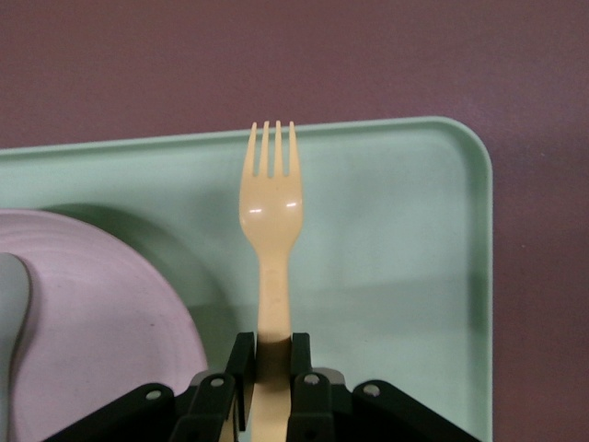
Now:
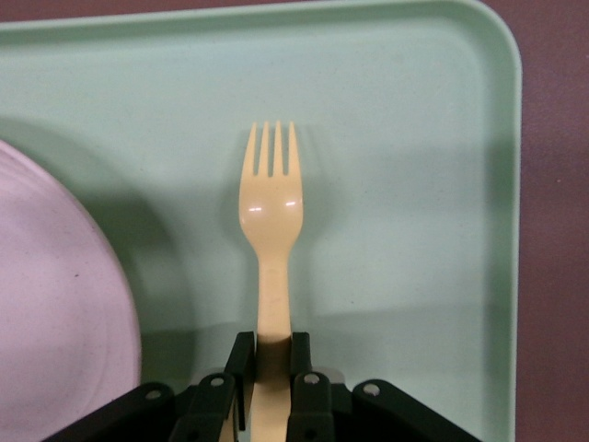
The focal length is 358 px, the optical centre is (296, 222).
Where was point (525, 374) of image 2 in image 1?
[503, 392]
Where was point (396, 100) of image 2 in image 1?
[401, 189]
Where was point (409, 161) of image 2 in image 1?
[412, 234]
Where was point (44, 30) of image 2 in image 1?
[135, 144]
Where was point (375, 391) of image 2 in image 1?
on the gripper
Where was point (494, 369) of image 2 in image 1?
[478, 389]
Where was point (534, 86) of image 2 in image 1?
[505, 175]
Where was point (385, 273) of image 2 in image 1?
[393, 318]
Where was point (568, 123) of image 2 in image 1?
[531, 202]
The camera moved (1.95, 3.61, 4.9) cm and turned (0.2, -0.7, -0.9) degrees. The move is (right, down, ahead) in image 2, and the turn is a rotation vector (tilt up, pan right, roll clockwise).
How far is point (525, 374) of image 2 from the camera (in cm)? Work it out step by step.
Match in image 1: (503, 392)
Lens distortion: small
Without the rotation = (503, 392) rotated by (-0.2, 0.7, 0.9) degrees = (506, 398)
Parallax in y = 398 - 374 = 24 px
Pixels from centre = 398 - 222 = 176 px
Depth = (focal length * move down - pixels from centre * move ahead) / parallax = (358 * 3.61 - 176 * 4.9) / 24 = (1292.38 - 862.4) / 24 = 429.98 / 24 = 17.9 cm
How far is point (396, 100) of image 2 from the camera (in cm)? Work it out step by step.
Match in image 1: (401, 189)
Lens distortion: small
Without the rotation = (401, 189) rotated by (-0.2, 0.7, 0.9) degrees = (406, 192)
Parallax in y = 192 - 100 = 92 px
Pixels from centre = 192 - 222 = -30 px
Depth = (focal length * move down - pixels from centre * move ahead) / parallax = (358 * 3.61 - (-30) * 4.9) / 92 = (1292.38 - (-147)) / 92 = 1439.38 / 92 = 15.6 cm
